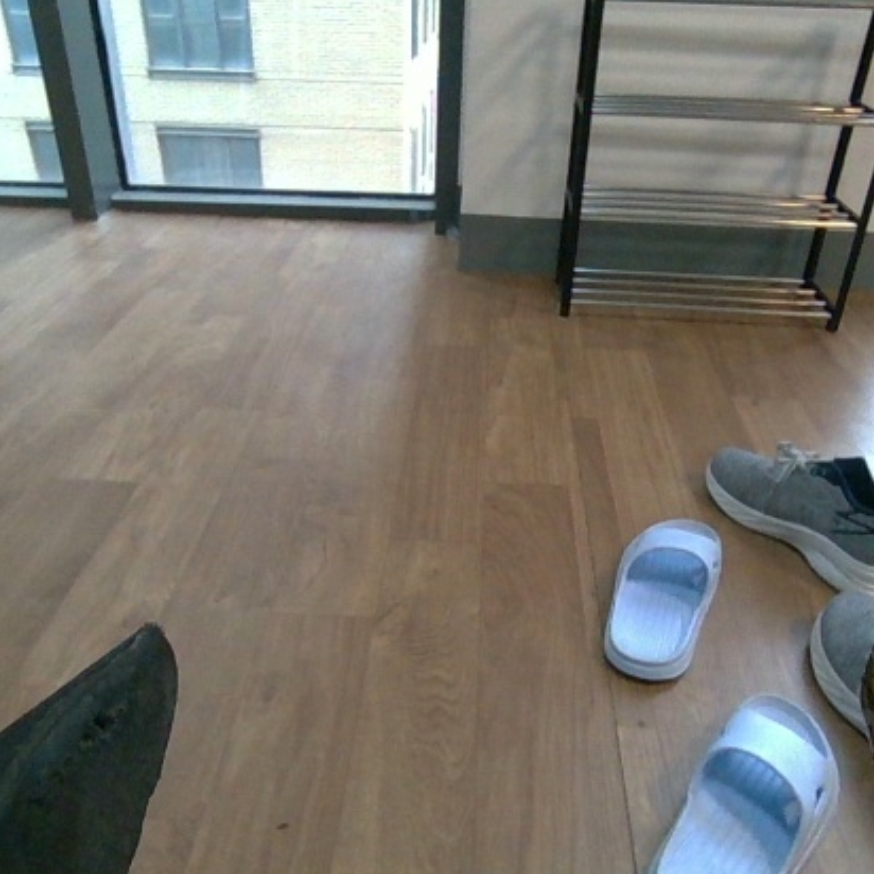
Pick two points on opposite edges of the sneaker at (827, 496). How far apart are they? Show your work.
Actual size ≈ 11.0 cm
Opposite edges: (795, 545), (853, 459)
Size in pixels = √((853 - 795)² + (545 - 459)²) = 104 px
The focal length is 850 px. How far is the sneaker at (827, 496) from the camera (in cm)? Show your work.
Depth = focal length × actual size / size in pixels = 850 × 11.0 / 104 = 89.9 cm
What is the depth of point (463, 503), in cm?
98.2
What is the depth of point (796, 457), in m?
0.95
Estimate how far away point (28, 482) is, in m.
1.01
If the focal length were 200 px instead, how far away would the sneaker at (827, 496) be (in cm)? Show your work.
Depth = focal length × actual size / size in pixels = 200 × 11.0 / 104 = 21.2 cm
